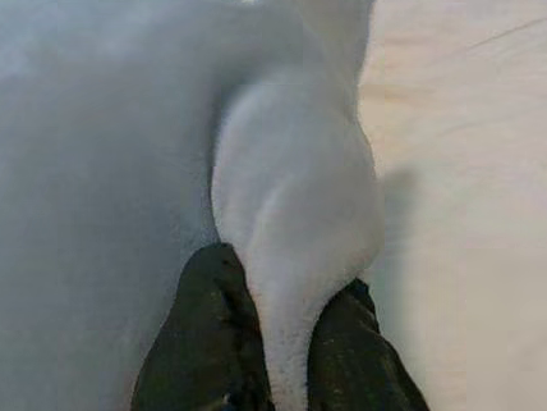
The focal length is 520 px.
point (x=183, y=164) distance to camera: 104mm
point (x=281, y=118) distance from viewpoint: 100mm
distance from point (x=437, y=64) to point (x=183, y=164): 540mm
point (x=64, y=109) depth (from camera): 107mm
